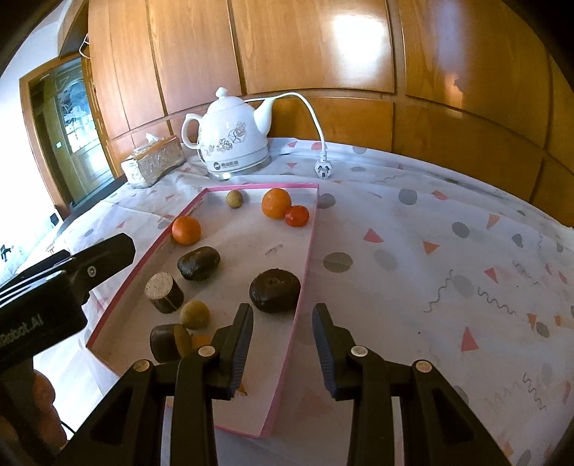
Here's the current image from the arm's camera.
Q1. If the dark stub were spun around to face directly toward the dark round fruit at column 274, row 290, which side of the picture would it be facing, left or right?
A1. right

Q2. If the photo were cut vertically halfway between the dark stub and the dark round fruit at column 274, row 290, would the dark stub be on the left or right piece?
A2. left

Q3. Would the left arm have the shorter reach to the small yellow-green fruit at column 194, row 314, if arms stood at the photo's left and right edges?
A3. yes

